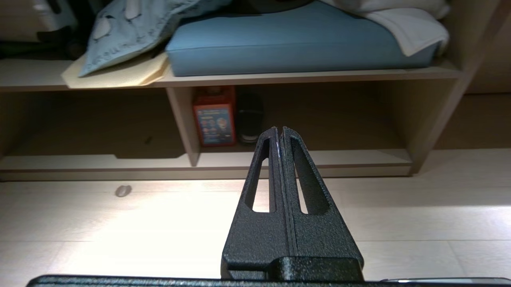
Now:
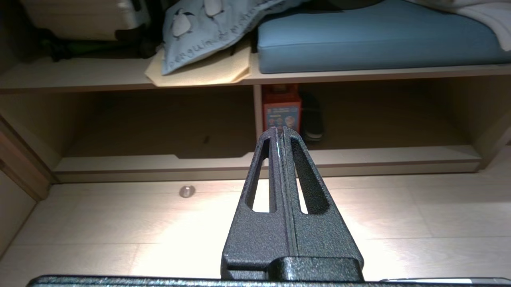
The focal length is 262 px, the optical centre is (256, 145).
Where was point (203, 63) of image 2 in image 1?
[123, 66]
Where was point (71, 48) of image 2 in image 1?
[0, 48]
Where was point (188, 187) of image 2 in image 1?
[125, 187]
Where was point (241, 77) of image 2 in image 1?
[152, 80]
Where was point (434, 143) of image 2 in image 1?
[370, 147]
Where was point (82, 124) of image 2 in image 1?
[31, 124]
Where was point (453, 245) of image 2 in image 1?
[370, 249]
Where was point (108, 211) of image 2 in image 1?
[43, 209]
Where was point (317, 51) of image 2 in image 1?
[224, 54]
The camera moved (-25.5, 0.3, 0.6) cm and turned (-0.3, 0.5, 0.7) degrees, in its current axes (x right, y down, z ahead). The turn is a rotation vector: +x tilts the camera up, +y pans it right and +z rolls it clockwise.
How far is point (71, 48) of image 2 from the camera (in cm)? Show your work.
Same point in image 1: (0, 48)
Lens distortion: small
Corrected for the turn = (0, 48) rotated by (0.3, -0.5, -0.7) degrees = (-6, 49)
Parallax in x = -6 - 71 = -77 px
Pixels from centre = -6 - 256 = -262 px
Depth = (focal length · move right - pixels from centre · move ahead) / parallax = (262 · (-25.5) - (-262) · 0.6) / (-77) = (-6681 - (-157.2)) / (-77) = -6523.8 / (-77) = 84.7 cm
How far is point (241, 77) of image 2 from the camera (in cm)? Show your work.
Same point in image 1: (152, 80)
Lens distortion: small
Corrected for the turn = (152, 80) rotated by (0.3, -0.5, -0.7) degrees = (148, 80)
Parallax in x = 148 - 241 = -93 px
Pixels from centre = 148 - 256 = -108 px
Depth = (focal length · move right - pixels from centre · move ahead) / parallax = (262 · (-25.5) - (-108) · 0.6) / (-93) = (-6681 - (-64.8)) / (-93) = -6616.2 / (-93) = 71.1 cm
